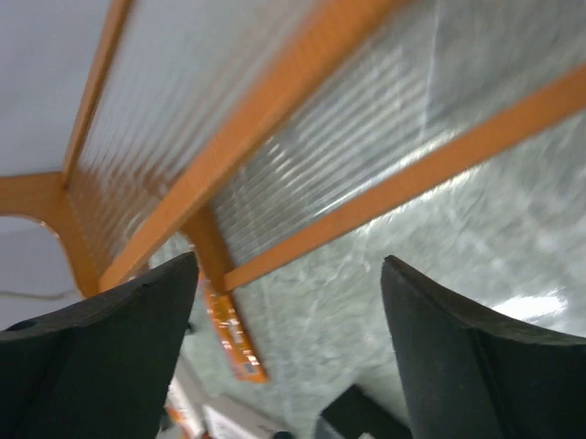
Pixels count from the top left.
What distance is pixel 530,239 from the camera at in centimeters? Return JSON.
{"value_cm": 22.1}
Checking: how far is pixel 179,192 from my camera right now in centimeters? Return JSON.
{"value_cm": 21.4}
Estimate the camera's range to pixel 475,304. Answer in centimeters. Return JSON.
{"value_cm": 9.3}
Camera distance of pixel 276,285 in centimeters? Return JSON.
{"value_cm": 41.6}
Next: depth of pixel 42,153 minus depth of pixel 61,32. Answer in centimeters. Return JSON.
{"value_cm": 21.0}
